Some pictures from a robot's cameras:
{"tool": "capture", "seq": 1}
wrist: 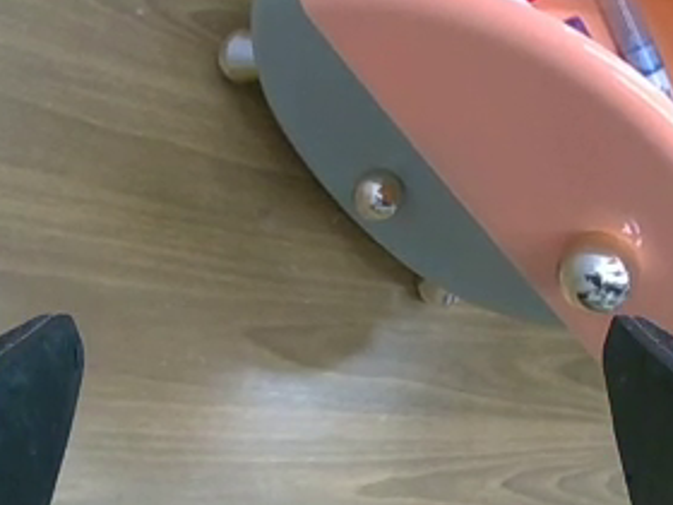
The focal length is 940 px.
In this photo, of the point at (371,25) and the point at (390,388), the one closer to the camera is the point at (371,25).
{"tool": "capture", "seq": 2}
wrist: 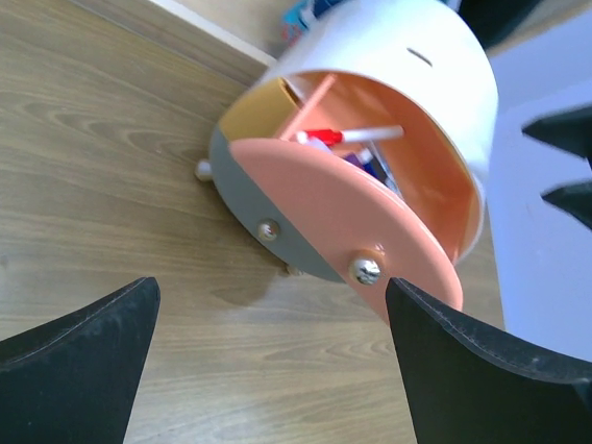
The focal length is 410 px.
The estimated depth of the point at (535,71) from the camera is 868 mm.
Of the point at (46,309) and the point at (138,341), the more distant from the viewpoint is the point at (46,309).
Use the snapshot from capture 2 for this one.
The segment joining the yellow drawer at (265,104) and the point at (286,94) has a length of 20 mm.
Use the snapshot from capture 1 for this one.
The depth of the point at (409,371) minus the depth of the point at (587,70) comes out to 264 mm.
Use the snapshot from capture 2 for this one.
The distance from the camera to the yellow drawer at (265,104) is 305 mm.
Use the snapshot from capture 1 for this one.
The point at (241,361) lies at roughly 427 mm from the camera.
